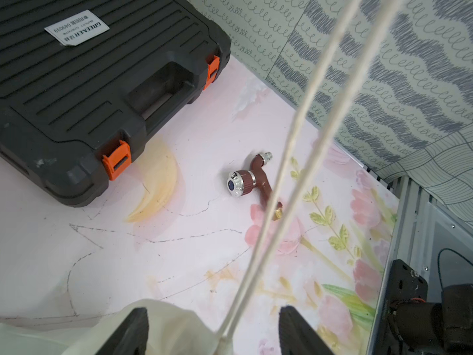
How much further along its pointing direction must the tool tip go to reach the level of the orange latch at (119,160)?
20.3 cm.
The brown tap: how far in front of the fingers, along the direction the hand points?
25.0 cm.
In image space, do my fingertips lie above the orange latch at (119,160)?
No.
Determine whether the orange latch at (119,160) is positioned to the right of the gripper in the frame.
No.
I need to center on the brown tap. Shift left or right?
Right.
